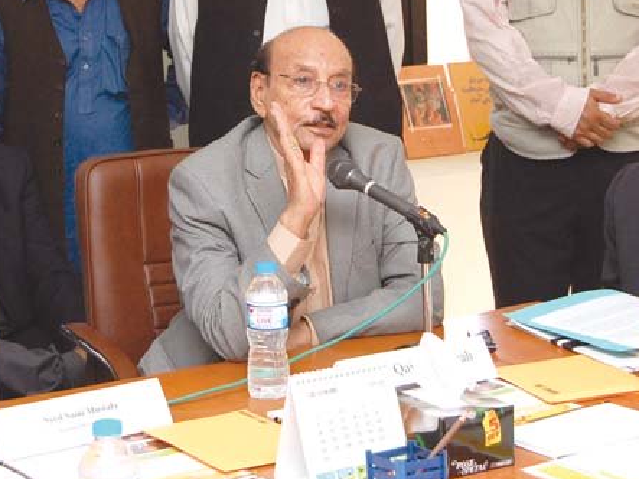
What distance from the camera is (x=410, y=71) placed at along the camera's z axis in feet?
17.4

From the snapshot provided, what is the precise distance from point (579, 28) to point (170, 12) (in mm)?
1112

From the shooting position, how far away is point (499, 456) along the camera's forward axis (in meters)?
2.04

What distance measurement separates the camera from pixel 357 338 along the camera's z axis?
9.14 feet

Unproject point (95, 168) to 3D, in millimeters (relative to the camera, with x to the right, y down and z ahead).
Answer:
(-506, -161, 3205)

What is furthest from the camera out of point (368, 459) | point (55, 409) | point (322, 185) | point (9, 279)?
point (9, 279)

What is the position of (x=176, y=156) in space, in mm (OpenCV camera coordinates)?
(-333, -193, 3303)

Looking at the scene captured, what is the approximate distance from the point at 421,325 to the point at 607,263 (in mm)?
625

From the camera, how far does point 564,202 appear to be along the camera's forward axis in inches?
152

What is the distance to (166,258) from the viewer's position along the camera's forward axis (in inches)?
128

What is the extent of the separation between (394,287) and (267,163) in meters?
0.38

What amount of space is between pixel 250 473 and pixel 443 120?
11.5 ft

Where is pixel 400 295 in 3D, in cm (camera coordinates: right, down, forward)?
(16, 11, 286)

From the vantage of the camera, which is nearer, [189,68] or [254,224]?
[254,224]

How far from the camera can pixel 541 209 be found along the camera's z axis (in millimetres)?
3872

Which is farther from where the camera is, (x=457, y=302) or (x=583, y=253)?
(x=457, y=302)

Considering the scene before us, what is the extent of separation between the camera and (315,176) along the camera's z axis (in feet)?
9.18

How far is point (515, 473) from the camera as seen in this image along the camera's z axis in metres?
2.02

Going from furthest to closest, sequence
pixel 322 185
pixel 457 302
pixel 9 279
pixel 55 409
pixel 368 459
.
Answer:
pixel 457 302
pixel 9 279
pixel 322 185
pixel 55 409
pixel 368 459

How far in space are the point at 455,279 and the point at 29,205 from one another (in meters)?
2.09

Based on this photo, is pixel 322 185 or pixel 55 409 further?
pixel 322 185

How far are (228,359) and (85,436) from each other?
1.80ft

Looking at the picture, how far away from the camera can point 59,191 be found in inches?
153
